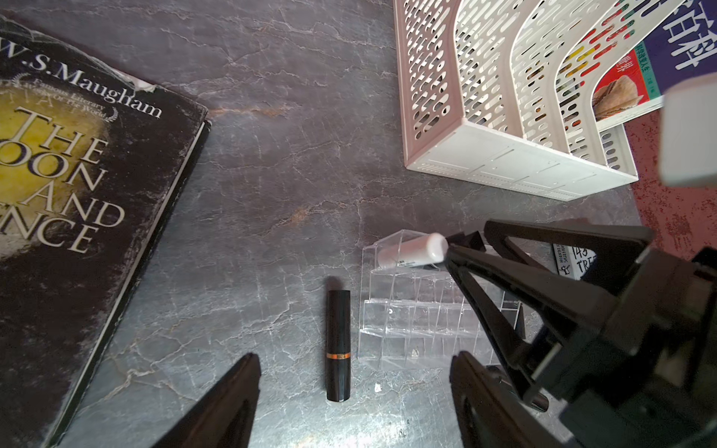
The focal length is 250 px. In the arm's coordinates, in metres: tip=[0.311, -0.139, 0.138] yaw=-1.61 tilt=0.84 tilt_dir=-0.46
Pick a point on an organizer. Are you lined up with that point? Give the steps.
Organizer: at (504, 66)
Where the gripper would land if lowered vertically: (291, 330)
Error right in the picture ~ 0.197 m
Error up in the picture ~ 0.252 m
Picture right, in the arm's axes = (cos(yaw), sin(yaw)) = (cos(-1.61), sin(-1.61)) = (-0.039, -0.999)
Picture up, in the arm's axes = (-sin(yaw), cos(yaw)) = (0.999, -0.039)
Move = error right * picture right + error up * picture up = 0.197 * (-0.039, -0.999) + 0.252 * (0.999, -0.039) = (0.244, -0.207) m
New position = tip + move = (0.311, -0.139) + (0.244, -0.207) = (0.555, -0.346) m
Length of the move = sqrt(0.244**2 + (-0.207)**2) = 0.320 m
Lined up (within 0.02 m)? 0.320 >= 0.02, so no
